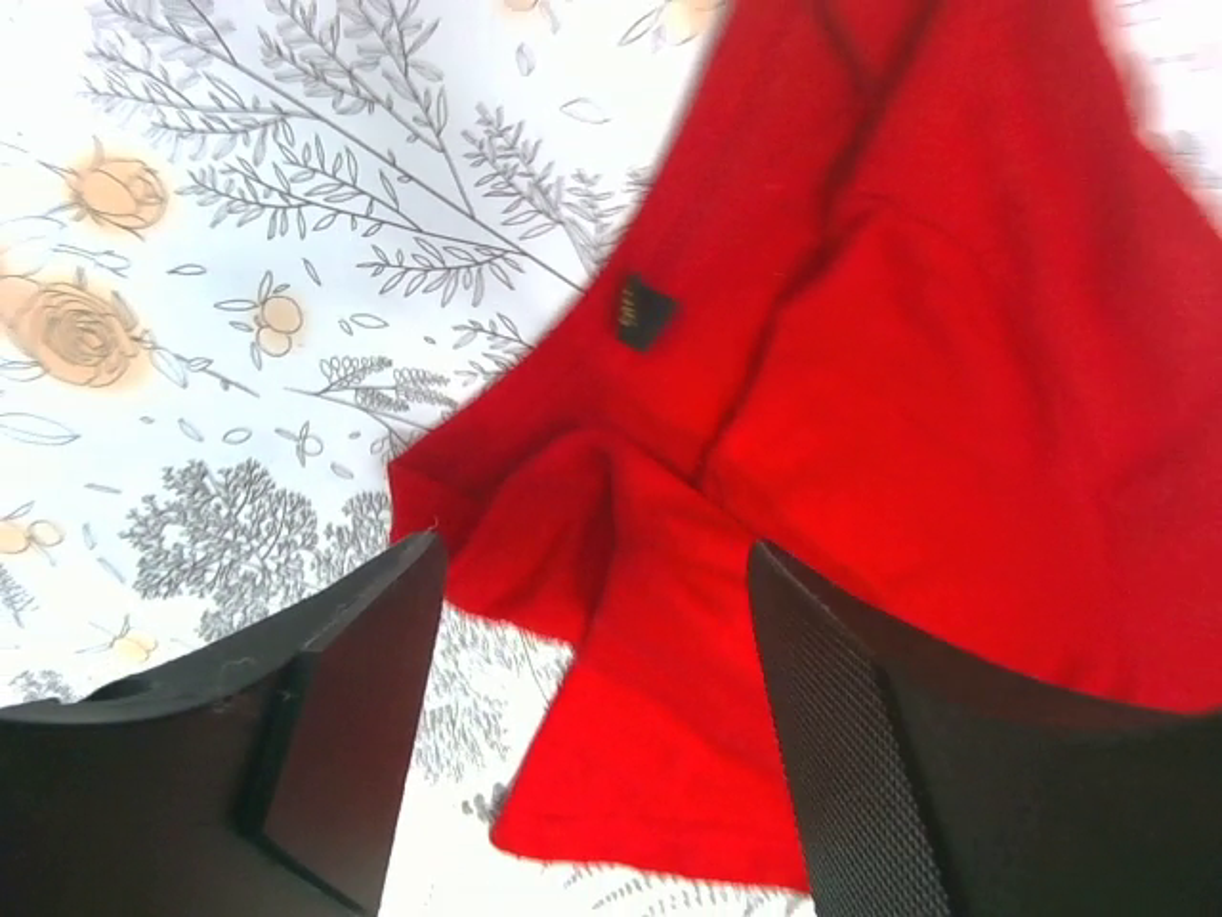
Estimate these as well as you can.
At what distance from the camera does the small black label appear? Tell me briefly.
Depth: 19.3 cm.
Width of the small black label please. Tell me briefly.
That'd be about 1.4 cm.
From where this photo was taken, how far away is the red cloth? Tell me briefly.
Roughly 19.7 cm.
Could you work out the distance between the red cloth at (919, 344) and the small black label at (646, 316)? Tell me briefly.
7.3 cm or so.
